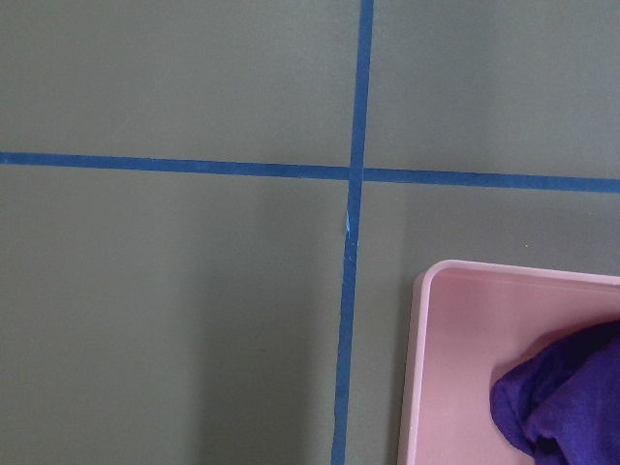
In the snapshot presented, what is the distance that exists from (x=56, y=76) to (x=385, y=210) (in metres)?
0.291

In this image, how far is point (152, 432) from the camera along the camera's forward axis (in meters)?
0.349

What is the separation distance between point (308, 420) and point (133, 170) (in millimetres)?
239

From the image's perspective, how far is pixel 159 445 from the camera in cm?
34.8

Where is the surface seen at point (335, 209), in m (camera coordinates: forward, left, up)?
(0.343, -0.019, 0.016)

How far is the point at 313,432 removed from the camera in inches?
13.28

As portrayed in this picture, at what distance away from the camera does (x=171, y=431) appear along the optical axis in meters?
0.347

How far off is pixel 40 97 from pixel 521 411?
440 mm

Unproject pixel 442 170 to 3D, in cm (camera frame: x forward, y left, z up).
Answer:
(33.6, -9.8, 4.6)

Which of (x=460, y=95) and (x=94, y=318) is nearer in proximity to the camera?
(x=460, y=95)

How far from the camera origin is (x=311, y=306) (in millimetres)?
341

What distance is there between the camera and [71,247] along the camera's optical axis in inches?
14.26

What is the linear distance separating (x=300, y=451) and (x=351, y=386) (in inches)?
2.47

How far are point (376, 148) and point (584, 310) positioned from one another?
0.622 feet

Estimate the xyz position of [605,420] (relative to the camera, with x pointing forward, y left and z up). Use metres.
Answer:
(0.275, -0.182, -0.117)

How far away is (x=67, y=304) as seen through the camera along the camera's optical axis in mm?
361

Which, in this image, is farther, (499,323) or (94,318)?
(94,318)

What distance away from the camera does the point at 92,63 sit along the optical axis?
0.366 m

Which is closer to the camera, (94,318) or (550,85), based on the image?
(550,85)

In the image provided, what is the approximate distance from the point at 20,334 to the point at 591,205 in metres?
0.453

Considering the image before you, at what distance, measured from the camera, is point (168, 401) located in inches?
13.72
